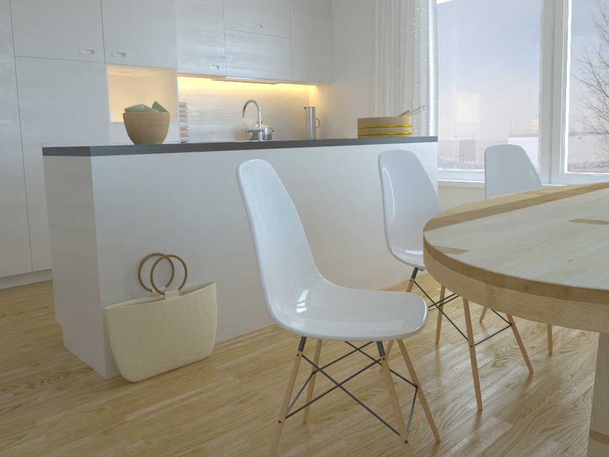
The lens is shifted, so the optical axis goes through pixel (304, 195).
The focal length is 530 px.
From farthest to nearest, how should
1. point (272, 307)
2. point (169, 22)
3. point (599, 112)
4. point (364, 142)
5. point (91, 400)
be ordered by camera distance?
point (169, 22) > point (599, 112) > point (364, 142) > point (91, 400) > point (272, 307)

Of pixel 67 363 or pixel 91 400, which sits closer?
pixel 91 400

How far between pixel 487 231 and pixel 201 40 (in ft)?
12.8

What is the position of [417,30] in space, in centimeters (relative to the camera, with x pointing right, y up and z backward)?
(103, 150, -481)

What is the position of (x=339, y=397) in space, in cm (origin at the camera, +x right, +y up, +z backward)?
(13, -75, -195)

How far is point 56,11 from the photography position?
3.62 metres

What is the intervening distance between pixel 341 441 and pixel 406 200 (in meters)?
1.01

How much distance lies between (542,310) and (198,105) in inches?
181

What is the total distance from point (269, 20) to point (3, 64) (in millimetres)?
2484

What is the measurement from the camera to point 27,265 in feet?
11.8

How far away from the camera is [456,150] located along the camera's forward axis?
15.8 ft

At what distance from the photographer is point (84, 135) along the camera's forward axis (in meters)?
3.80

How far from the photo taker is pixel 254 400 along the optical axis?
194cm

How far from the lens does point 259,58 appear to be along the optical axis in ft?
16.6

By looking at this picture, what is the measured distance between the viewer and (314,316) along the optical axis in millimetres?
1503

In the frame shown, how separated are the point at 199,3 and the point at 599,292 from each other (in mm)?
4436

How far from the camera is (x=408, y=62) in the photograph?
490cm

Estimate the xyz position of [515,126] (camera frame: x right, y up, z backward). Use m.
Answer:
(1.76, 0.57, -4.40)

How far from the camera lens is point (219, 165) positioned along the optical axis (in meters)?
2.46

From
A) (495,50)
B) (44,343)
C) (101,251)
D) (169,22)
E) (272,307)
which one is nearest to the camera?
(272,307)

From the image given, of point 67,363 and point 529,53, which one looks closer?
point 67,363

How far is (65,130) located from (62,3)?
2.87ft

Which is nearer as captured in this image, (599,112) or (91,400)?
(91,400)
